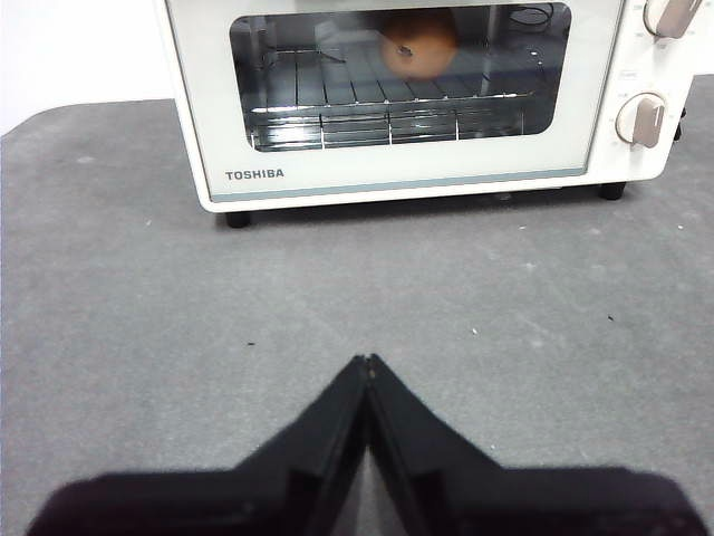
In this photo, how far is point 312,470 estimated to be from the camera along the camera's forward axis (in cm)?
7.7

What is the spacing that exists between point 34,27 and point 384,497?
2.483ft

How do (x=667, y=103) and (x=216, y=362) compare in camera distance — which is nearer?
(x=216, y=362)

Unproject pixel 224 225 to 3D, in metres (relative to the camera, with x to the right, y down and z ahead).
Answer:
(-0.115, -0.036, 0.415)

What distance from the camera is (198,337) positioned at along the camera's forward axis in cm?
30.5

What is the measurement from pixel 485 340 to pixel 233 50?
0.24 meters

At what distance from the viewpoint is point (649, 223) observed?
15.67 inches

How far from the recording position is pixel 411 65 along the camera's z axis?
0.35 m

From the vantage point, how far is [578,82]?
359mm

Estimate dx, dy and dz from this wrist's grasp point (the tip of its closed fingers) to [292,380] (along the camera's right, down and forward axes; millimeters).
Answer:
(-41, 31, 154)

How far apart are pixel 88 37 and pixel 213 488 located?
2.456 ft

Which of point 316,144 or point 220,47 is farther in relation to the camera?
point 316,144

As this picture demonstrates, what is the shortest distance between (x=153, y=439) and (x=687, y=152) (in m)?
0.54

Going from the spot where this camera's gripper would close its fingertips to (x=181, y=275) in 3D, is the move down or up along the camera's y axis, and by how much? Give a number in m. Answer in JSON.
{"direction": "up", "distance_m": 0.025}

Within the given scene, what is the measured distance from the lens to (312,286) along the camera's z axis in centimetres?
34.4

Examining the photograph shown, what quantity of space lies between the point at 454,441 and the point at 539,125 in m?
0.34

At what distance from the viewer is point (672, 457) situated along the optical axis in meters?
0.23

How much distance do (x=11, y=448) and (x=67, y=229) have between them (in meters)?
0.22

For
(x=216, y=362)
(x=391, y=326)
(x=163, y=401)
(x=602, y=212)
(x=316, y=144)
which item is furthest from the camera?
(x=602, y=212)

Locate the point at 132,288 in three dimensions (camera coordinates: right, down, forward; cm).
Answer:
(-15.9, 1.4, 34.7)

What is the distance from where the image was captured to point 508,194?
440 mm

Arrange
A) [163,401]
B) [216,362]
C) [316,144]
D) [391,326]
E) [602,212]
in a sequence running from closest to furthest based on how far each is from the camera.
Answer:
[163,401] → [216,362] → [391,326] → [316,144] → [602,212]

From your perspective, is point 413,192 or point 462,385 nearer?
point 462,385

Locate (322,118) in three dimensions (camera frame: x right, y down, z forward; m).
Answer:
(-0.030, -0.106, 0.358)

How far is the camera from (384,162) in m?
0.38

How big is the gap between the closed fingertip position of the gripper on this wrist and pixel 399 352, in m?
0.17

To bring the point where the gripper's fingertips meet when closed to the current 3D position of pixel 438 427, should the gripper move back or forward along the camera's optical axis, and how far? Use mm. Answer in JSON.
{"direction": "back", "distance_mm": 31}
